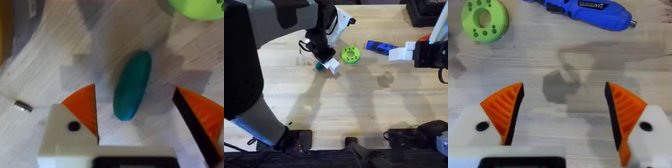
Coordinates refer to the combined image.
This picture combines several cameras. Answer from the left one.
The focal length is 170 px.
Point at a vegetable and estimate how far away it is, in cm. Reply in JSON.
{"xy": [132, 86], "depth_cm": 17.7}
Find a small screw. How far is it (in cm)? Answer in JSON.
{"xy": [23, 106], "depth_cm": 22.7}
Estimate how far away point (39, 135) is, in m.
0.261
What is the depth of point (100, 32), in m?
0.176
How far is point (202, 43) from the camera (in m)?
0.181
